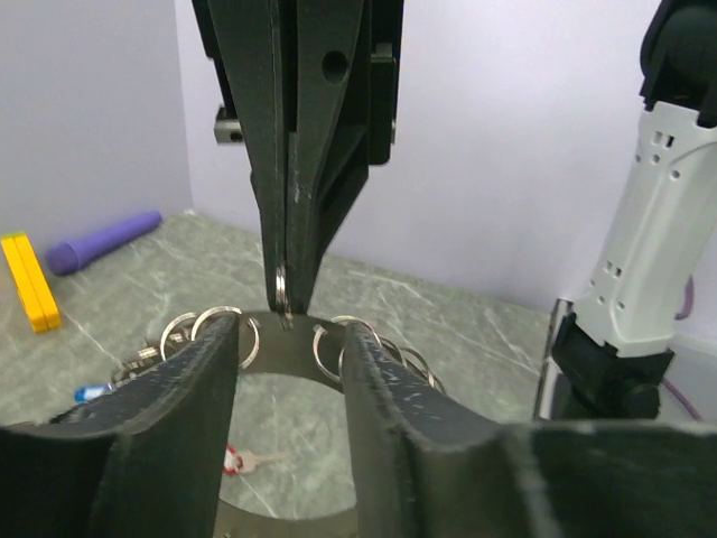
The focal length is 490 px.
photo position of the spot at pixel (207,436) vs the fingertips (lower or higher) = Lower.
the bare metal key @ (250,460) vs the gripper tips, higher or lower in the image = Lower.
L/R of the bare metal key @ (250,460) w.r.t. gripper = Left.
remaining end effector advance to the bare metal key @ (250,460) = 0.074 meters.
